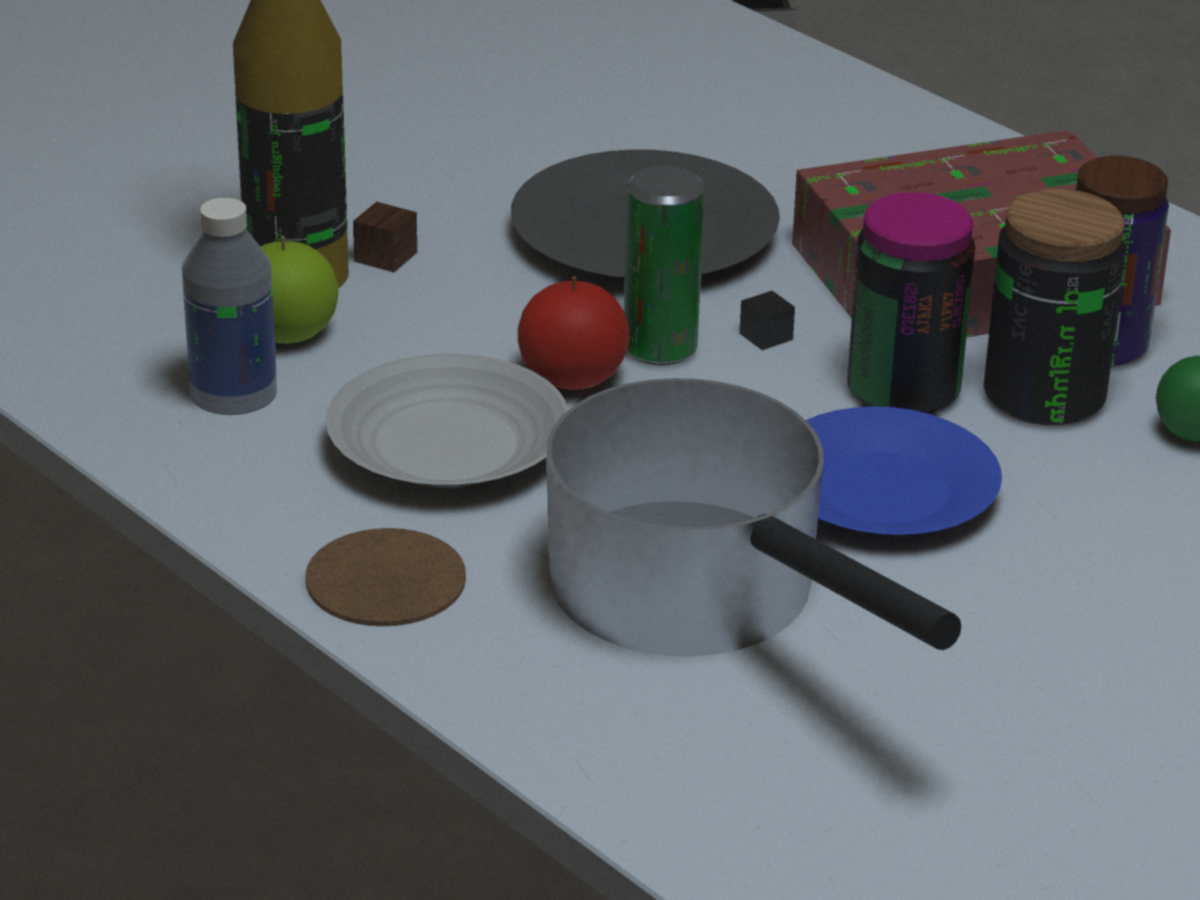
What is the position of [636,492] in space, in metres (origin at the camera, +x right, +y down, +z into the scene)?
(0.024, 0.028, 1.926)

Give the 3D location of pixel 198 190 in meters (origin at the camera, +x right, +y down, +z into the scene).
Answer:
(-0.309, -0.200, 2.288)

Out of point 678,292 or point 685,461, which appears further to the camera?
point 678,292

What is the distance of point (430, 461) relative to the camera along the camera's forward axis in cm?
196.9

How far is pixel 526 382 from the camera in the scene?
2.024m

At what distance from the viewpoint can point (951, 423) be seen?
6.539ft

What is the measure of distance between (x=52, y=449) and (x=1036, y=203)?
679 mm

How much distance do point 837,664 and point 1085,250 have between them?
350 millimetres

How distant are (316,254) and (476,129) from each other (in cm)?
33.9

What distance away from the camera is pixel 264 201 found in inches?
83.13

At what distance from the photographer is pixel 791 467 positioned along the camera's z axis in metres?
1.875

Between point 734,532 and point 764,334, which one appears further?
point 764,334

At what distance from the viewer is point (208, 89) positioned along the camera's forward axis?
7.984 feet

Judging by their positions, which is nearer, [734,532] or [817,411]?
[734,532]

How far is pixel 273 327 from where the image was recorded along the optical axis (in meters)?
2.014

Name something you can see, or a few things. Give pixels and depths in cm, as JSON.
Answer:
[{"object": "jar", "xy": [1055, 306], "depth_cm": 197.0}, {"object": "pot", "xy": [700, 481], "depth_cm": 192.5}]

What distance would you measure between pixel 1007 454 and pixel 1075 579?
0.478ft

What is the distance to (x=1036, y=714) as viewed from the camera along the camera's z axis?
5.777ft
